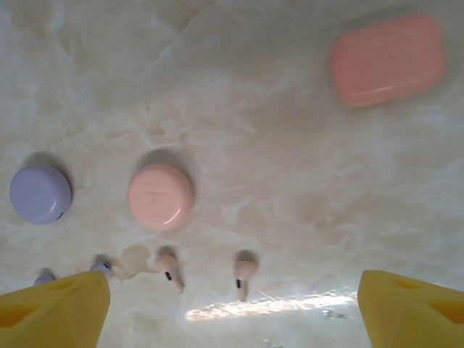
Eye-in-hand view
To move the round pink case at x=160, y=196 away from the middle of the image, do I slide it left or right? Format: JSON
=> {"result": "left"}
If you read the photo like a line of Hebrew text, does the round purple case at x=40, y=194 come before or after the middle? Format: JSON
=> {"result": "after"}
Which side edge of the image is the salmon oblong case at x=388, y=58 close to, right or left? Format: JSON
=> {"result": "right"}
